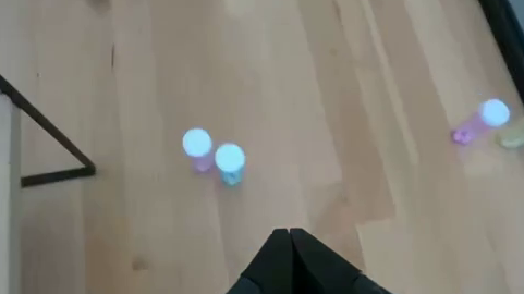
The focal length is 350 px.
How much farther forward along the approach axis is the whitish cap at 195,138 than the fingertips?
about 22.8cm
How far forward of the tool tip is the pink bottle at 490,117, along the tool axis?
about 25.3cm
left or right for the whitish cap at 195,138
left
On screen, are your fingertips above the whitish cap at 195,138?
no
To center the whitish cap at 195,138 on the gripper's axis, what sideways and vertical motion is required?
left: 6.4cm, down: 2.1cm
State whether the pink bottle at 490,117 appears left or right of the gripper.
right
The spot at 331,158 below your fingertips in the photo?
no
